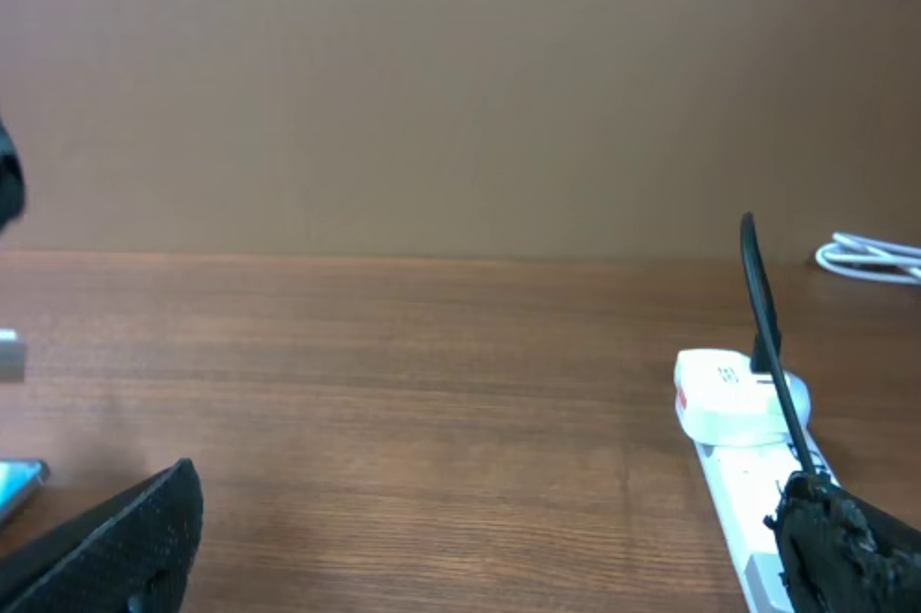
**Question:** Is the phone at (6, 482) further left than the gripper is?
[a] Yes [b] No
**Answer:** [a] Yes

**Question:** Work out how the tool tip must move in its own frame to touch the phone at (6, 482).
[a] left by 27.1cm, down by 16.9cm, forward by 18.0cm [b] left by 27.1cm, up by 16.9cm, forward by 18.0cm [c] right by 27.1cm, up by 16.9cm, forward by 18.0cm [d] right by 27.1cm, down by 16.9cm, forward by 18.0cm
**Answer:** [a] left by 27.1cm, down by 16.9cm, forward by 18.0cm

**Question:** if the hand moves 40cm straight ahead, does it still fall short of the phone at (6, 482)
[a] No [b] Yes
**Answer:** [a] No

